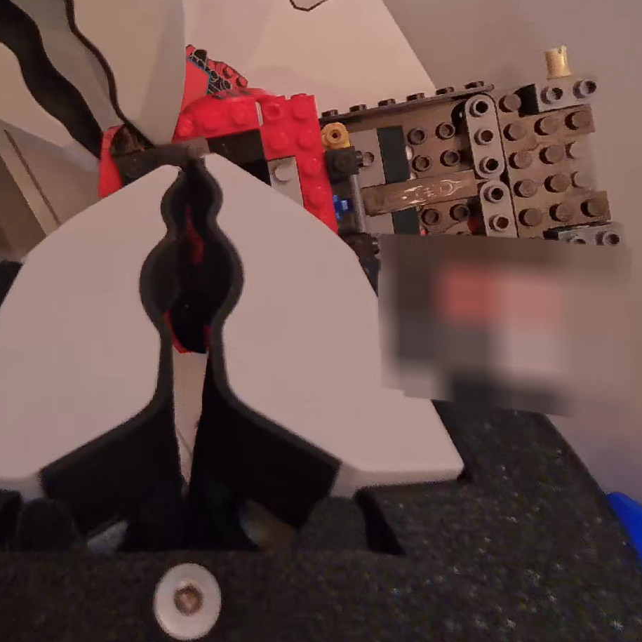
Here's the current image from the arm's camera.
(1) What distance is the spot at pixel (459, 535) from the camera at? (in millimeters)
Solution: Around 68 mm
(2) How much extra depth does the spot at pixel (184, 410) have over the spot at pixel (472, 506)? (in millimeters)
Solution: Around 113 mm
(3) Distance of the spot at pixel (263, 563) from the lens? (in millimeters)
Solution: Around 58 mm
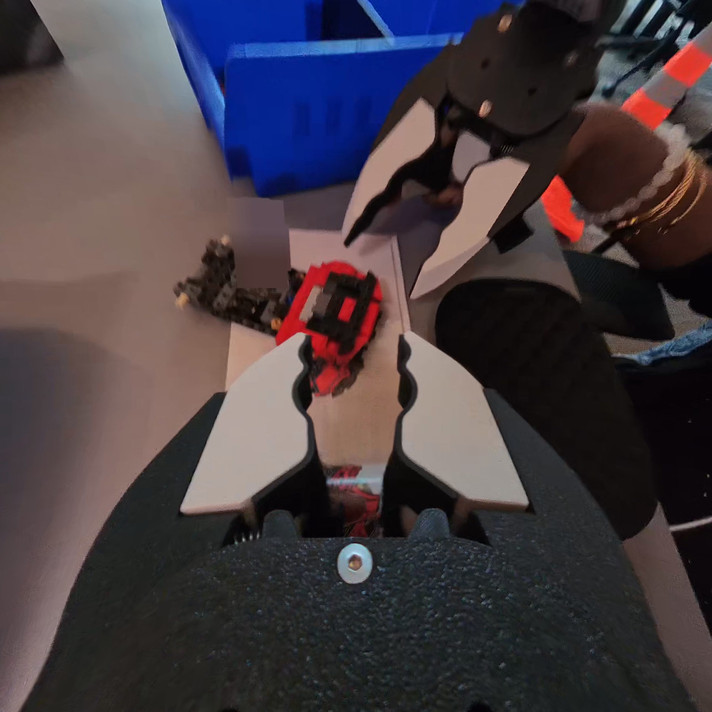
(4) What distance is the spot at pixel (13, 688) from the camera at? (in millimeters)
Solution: Around 128 mm
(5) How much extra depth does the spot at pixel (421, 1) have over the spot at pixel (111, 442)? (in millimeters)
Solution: Around 156 mm
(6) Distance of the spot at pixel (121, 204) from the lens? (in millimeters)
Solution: Around 233 mm
